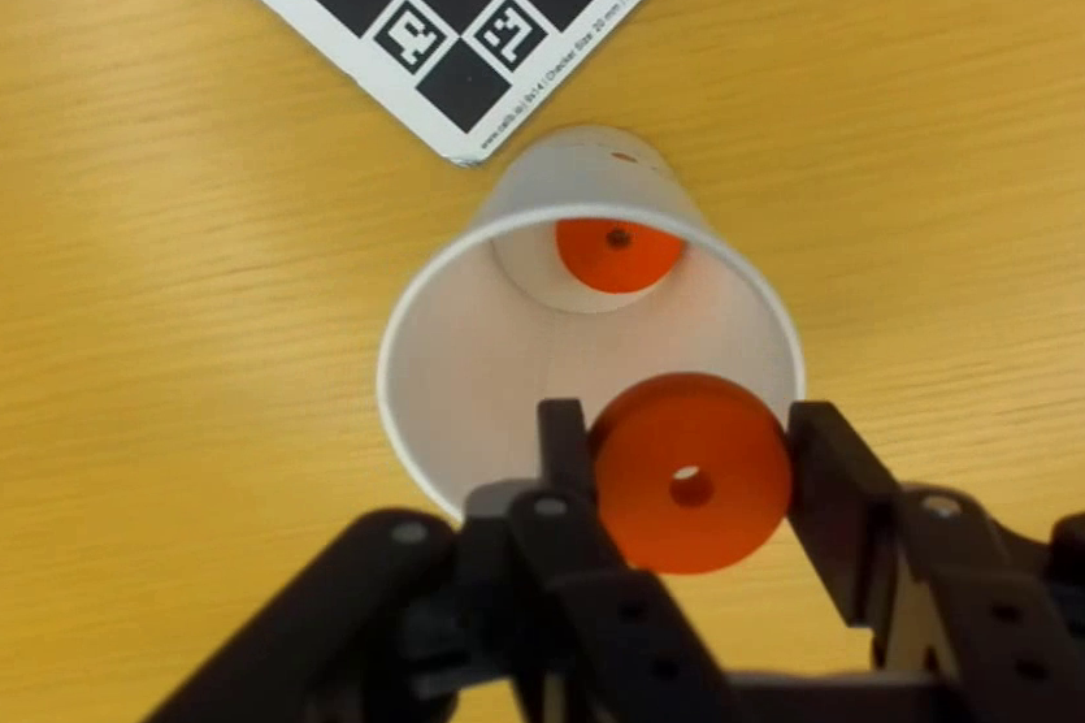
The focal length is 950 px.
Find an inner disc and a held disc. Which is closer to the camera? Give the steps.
Inner disc: pixel (617, 258), depth ~ 28.5 cm
Held disc: pixel (689, 483), depth ~ 16.9 cm
Depths: 16.9 < 28.5
Answer: held disc
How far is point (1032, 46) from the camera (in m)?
0.267
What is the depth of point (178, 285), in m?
0.321
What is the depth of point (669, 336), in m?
0.278
